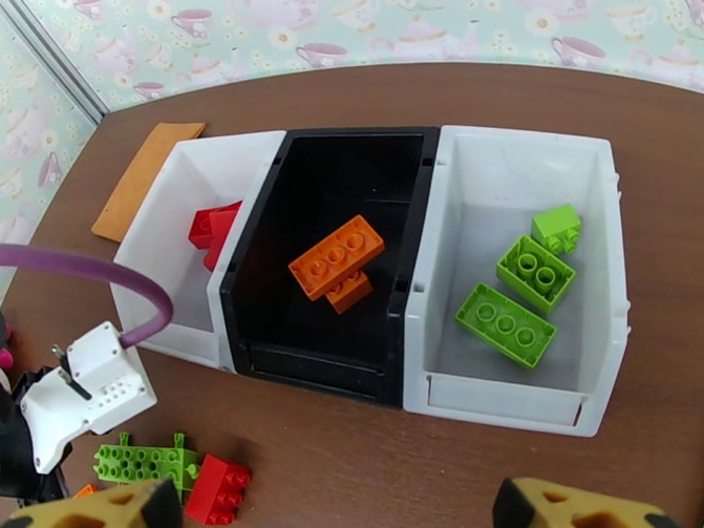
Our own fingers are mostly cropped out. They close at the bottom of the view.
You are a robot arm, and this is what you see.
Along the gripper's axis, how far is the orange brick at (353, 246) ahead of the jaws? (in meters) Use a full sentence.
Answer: In the pointing direction, the distance still to close between the jaws and the orange brick at (353, 246) is 0.230 m.
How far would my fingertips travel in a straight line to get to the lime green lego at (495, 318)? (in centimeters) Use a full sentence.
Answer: From the fingertips, the distance to the lime green lego at (495, 318) comes to 21.3 cm.
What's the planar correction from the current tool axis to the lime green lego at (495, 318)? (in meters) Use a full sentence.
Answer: The in-plane displacement from the gripper axis to the lime green lego at (495, 318) amounts to 0.095 m to the right and 0.060 m down.
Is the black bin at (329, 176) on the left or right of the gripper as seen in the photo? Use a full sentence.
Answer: Horizontally, the black bin at (329, 176) is offset from the gripper to the left.
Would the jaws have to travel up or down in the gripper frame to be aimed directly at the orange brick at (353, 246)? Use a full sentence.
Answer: To aim directly at the orange brick at (353, 246), the end effector must shift, in its own frame, down.
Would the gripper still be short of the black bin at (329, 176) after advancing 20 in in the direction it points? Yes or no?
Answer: no
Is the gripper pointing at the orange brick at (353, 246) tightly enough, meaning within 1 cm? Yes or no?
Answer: no
